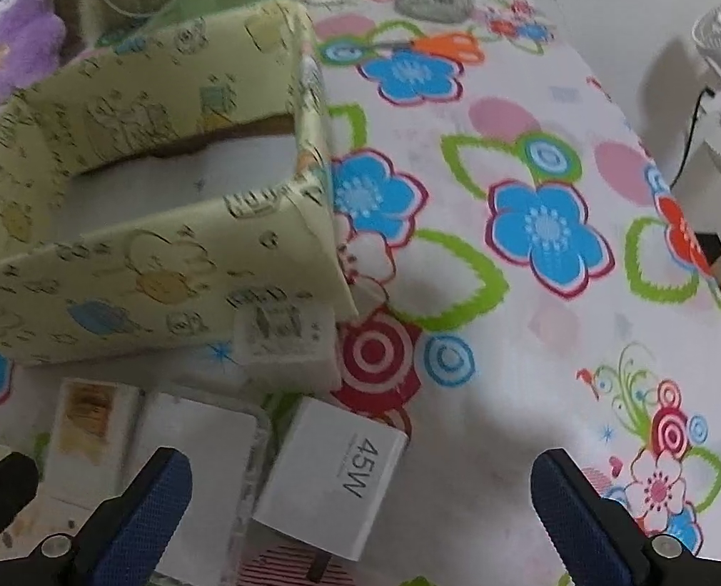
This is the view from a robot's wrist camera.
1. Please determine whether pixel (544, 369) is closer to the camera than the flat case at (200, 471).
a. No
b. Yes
a.
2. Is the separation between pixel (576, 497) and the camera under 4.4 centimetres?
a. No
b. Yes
a.
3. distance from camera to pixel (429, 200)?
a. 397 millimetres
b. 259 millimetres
b.
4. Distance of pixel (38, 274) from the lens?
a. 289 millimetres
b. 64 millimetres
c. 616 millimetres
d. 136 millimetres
d.
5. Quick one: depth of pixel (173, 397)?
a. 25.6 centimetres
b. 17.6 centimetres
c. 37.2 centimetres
b.
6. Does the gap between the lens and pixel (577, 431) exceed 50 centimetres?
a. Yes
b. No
b.
